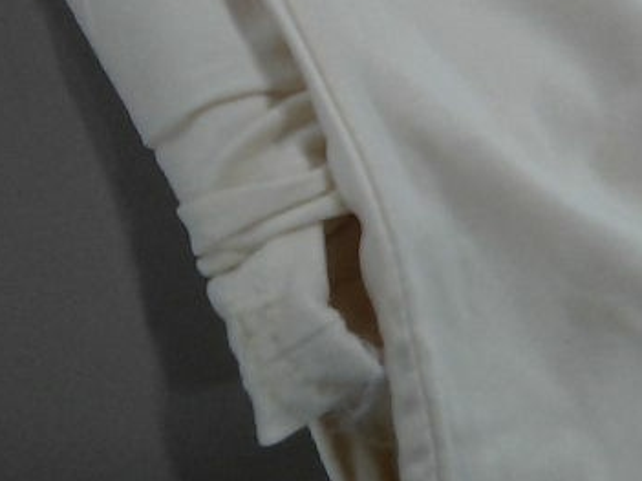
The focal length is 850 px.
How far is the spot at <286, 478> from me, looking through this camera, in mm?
175 mm
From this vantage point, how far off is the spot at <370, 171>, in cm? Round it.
14 cm
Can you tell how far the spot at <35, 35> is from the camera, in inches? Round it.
7 in
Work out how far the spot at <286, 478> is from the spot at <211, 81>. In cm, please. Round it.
8 cm
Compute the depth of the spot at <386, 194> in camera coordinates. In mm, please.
138 mm
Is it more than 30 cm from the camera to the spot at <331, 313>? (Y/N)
N
